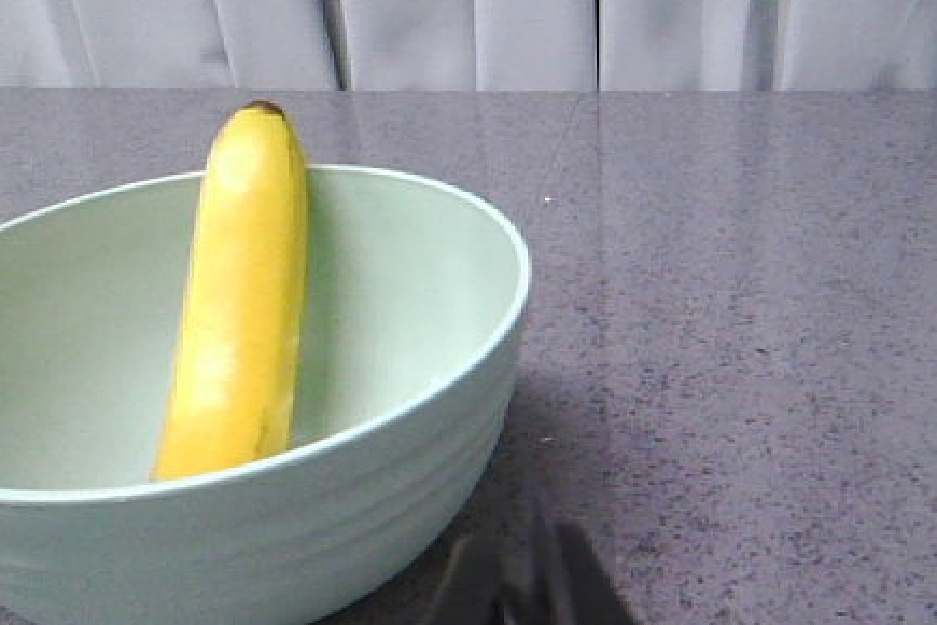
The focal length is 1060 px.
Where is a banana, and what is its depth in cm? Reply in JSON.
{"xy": [231, 399], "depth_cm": 34.2}
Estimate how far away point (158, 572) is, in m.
0.251
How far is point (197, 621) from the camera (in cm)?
27.1
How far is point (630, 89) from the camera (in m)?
0.777
